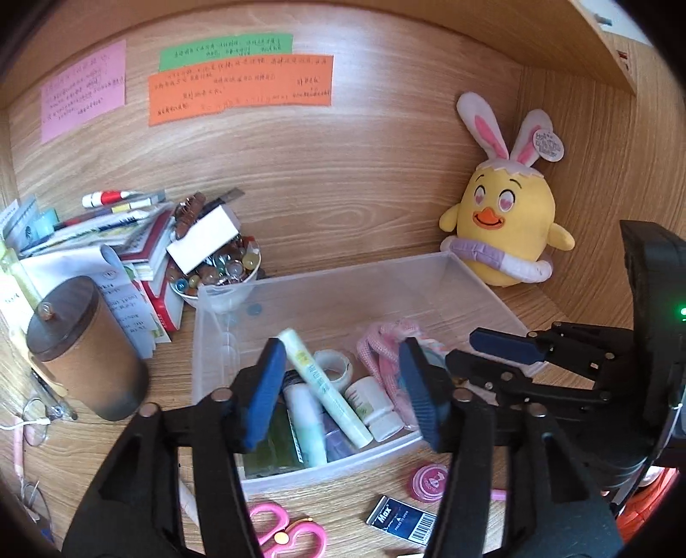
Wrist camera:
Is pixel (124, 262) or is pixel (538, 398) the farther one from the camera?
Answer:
Pixel (124, 262)
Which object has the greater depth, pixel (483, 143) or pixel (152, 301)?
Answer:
Pixel (483, 143)
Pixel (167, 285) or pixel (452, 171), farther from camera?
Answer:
Pixel (452, 171)
